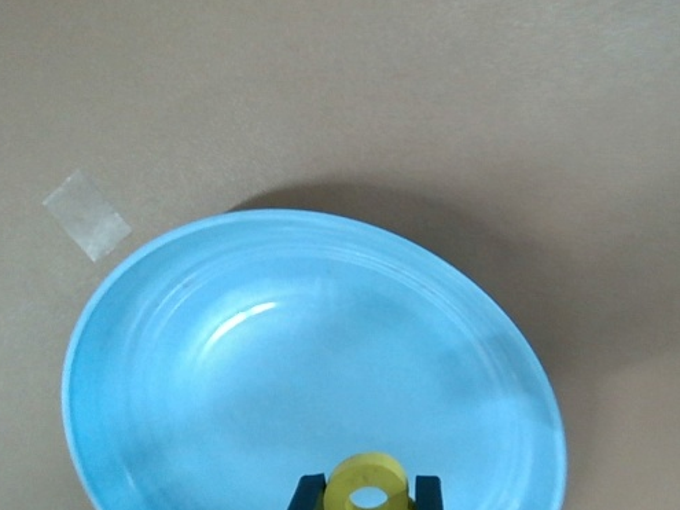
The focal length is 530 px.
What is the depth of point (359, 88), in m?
0.18
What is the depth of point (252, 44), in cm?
17.9
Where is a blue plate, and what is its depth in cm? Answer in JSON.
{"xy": [264, 347], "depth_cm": 21.0}
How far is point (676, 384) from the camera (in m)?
0.20
